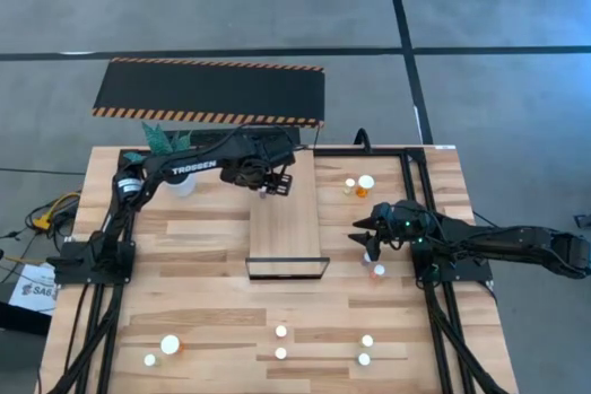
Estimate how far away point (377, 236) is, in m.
0.958
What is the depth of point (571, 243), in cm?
75.1
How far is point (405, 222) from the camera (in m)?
0.862
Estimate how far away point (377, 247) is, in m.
0.925
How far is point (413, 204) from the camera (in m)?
0.858
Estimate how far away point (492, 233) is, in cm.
80.3
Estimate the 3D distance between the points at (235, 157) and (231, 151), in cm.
1.7
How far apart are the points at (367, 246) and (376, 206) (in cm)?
11.2
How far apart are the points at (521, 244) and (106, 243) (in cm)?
93.9
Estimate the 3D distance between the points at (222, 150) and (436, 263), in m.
0.630
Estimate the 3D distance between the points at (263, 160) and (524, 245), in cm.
58.4
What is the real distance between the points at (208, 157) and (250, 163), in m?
0.088
